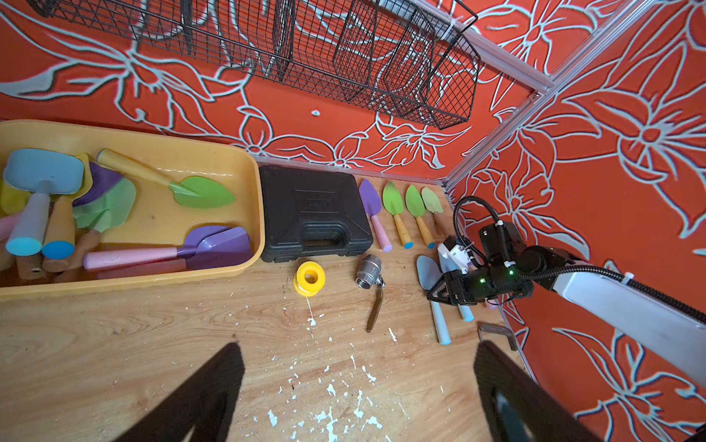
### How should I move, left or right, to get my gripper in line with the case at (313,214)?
Left

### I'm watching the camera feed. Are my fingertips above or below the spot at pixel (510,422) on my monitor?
Above

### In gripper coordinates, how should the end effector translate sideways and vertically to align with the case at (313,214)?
88 millimetres left, 142 millimetres down

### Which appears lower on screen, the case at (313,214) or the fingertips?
The fingertips

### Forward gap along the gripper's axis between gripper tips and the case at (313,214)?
389 millimetres

